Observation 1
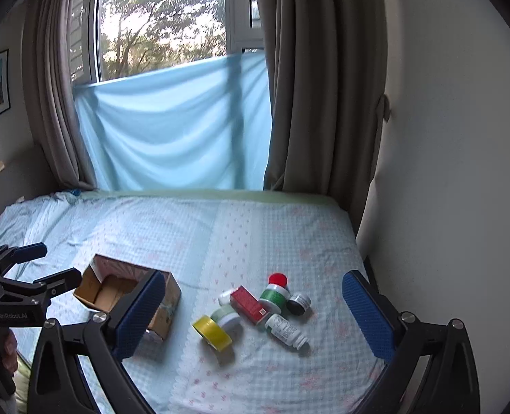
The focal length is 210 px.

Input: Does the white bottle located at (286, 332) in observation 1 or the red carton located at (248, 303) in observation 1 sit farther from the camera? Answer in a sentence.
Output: My answer is the red carton.
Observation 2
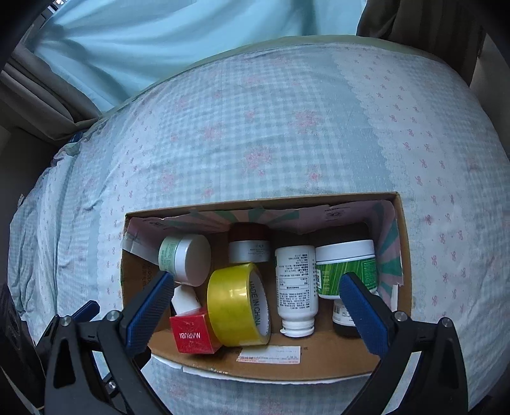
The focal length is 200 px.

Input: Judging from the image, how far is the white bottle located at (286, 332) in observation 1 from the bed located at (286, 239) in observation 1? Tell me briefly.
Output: Around 34.2cm, point to point.
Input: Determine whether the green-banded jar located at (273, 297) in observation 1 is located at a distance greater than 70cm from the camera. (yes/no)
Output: No.
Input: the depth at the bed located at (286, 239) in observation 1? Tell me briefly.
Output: About 71.3cm from the camera.
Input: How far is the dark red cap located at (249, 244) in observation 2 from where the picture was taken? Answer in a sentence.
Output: I'd estimate 22.1cm.
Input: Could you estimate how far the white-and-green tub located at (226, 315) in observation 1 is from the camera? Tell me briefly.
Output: About 44.7cm.
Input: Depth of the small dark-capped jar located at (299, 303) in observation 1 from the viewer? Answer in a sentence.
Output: I'd estimate 47.6cm.
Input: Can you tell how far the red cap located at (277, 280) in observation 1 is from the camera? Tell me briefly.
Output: 54.7cm, roughly.
